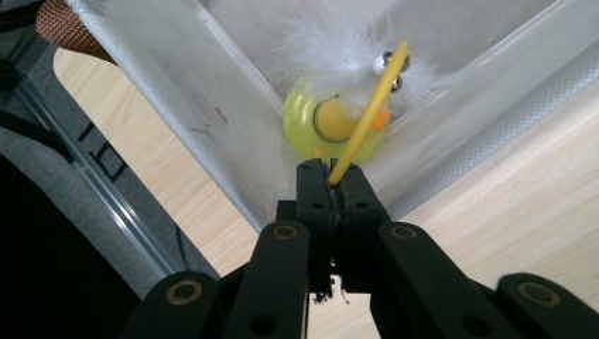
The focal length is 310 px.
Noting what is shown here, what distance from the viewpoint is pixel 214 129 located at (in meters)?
0.148

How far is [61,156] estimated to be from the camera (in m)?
1.158

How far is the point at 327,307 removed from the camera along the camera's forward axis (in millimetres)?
343

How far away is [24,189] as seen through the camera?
39.65 inches

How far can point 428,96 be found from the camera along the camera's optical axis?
10.87 inches

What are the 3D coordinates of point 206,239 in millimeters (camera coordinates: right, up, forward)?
(-108, -82, 359)

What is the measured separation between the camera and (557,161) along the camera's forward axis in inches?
10.52

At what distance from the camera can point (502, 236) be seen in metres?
0.290

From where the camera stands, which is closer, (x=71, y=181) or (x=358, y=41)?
(x=358, y=41)

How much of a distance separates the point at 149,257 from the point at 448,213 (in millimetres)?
1178

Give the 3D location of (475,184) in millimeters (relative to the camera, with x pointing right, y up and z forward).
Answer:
(165, -14, 286)

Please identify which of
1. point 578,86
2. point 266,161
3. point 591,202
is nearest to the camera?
point 578,86

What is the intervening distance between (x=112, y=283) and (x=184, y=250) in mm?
244

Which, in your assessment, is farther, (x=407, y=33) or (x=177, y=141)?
(x=177, y=141)

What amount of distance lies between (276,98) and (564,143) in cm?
26.0

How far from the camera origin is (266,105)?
28.8cm

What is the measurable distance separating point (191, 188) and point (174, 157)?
0.040 m
